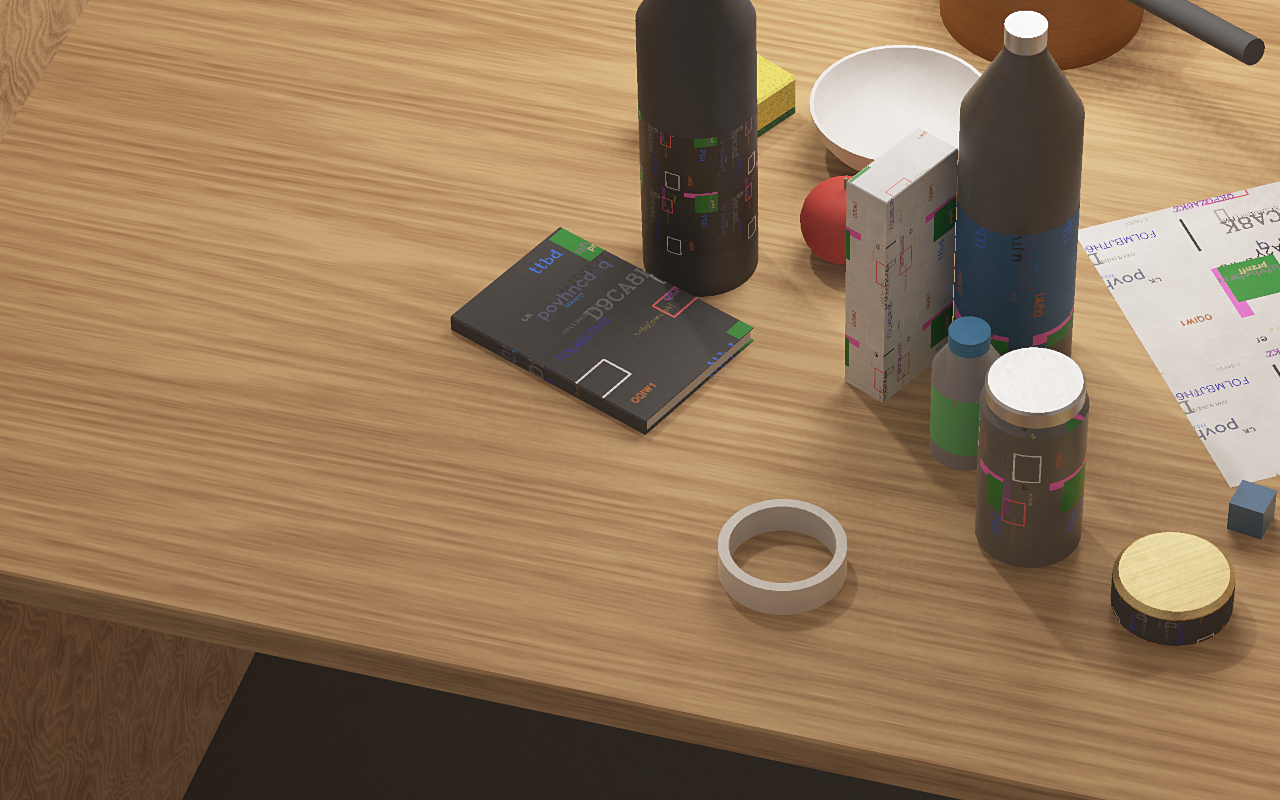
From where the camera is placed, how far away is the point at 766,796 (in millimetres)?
4220

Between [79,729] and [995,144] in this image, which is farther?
[79,729]

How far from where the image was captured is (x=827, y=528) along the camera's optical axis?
123.13 inches

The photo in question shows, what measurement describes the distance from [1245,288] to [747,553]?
1.528 ft

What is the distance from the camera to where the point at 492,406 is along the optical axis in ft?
10.68

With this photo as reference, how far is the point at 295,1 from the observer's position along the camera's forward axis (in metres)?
3.61

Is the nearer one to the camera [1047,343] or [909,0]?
[1047,343]

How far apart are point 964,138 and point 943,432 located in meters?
0.21

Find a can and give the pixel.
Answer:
(1172,589)

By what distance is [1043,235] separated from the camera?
314.8cm

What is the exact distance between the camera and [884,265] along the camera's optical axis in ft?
10.35

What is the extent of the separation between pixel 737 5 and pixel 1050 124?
0.25 metres

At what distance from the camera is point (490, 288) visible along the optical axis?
3.33 meters

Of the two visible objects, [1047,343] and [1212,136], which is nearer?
[1047,343]

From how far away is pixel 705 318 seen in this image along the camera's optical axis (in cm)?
329.9

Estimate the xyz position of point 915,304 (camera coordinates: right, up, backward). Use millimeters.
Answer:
(200, 69, -3214)

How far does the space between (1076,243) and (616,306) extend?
1.168 ft

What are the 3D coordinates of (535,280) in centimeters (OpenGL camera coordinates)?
(-7.9, 9.0, -333.5)
